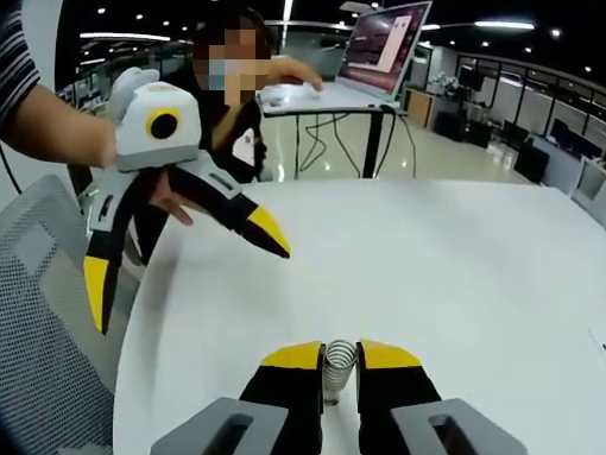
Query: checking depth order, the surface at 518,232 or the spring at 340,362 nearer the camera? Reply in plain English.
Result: Comparing the surface at 518,232 with the spring at 340,362, the nearer to the camera is the spring at 340,362.
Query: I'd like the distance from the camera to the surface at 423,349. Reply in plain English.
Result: The distance between the lens and the surface at 423,349 is 19.4 cm.
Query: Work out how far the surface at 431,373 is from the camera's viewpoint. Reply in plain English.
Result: The z-distance from the camera to the surface at 431,373 is 17.2 cm.
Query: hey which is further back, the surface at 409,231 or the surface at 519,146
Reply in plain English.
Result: Between the surface at 409,231 and the surface at 519,146, the more distant from the lens is the surface at 519,146.
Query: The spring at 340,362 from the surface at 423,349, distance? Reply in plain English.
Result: The Euclidean distance from the spring at 340,362 to the surface at 423,349 measures 13.4 cm.
